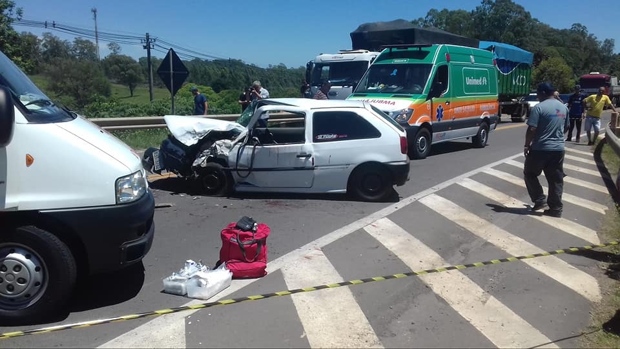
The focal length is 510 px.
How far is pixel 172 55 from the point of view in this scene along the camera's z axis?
13.9m

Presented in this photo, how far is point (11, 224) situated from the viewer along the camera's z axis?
3.96 meters

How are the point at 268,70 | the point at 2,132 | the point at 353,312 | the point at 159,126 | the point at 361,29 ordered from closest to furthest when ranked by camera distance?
the point at 2,132
the point at 353,312
the point at 159,126
the point at 361,29
the point at 268,70

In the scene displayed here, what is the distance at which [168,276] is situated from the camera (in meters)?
5.13

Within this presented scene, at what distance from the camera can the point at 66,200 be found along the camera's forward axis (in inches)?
159

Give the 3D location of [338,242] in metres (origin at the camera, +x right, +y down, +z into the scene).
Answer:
(0.36, 0.85, 6.38)

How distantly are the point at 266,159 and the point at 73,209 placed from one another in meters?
4.38

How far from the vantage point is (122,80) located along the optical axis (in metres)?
48.9

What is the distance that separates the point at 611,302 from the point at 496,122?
12.4m

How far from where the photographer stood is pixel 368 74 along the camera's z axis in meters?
13.8

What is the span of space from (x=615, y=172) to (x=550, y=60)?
59.4 metres

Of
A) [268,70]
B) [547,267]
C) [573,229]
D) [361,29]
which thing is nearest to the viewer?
[547,267]

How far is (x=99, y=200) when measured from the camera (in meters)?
4.14

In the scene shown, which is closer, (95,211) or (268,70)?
(95,211)

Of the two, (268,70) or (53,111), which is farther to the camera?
(268,70)

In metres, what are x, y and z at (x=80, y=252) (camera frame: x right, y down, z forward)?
(-1.90, 0.64, 4.25)

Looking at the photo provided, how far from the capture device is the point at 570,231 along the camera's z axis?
281 inches

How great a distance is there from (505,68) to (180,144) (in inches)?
744

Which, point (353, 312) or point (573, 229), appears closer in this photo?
point (353, 312)

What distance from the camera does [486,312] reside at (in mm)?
4512

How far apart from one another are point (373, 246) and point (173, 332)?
9.60 feet

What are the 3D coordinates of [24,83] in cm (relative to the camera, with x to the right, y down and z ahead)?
(-254, -81, 457)

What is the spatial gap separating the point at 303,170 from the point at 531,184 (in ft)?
11.7
